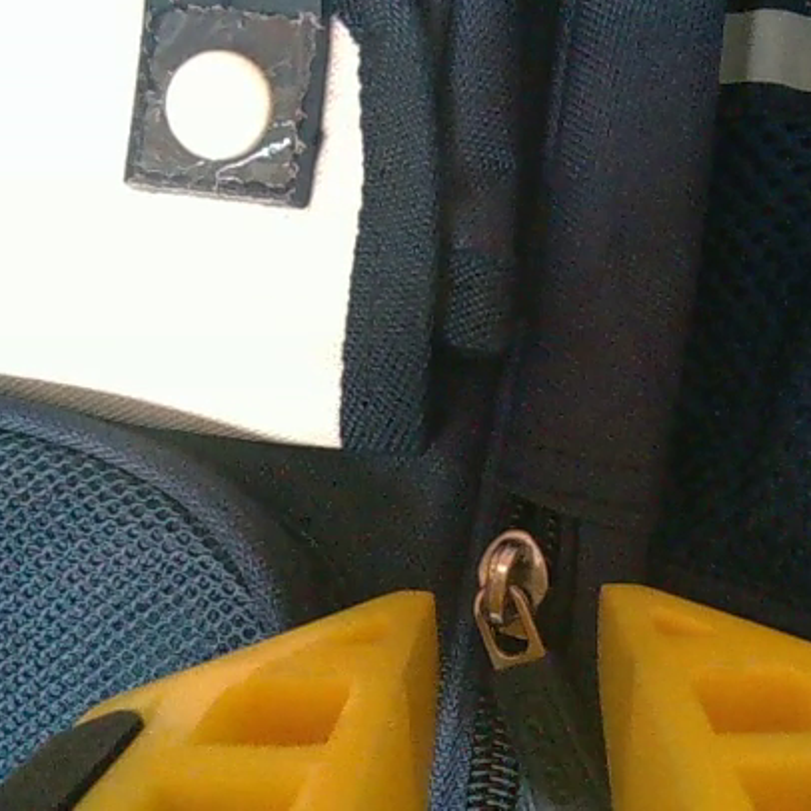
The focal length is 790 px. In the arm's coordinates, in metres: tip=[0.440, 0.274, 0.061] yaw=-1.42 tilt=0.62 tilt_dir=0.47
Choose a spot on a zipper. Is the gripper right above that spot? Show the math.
Zipper: pixel (532, 716)
Going straight down, the gripper lands at: (526, 620)
Gap right in the image ≈ 0.002 m
Gap up in the image ≈ -0.009 m
Image right, in the arm's axes = (cos(yaw), sin(yaw)) = (cos(-1.42), sin(-1.42)) = (0.150, -0.989)
Image up, in the arm's axes = (-sin(yaw), cos(yaw)) = (0.989, 0.150)
Move = gap right × image right + gap up × image up = 0.002 × (0.150, -0.989) + (-0.009) × (0.989, 0.150) = (-0.009, -0.003) m
Goal = tip + move = (0.440, 0.274) + (-0.009, -0.003) = (0.431, 0.271) m
Length of the move = √((-0.009)² + (-0.003)²) = 0.009 m
Lined up (within 0.02 m)? 0.009 < 0.02, so yes
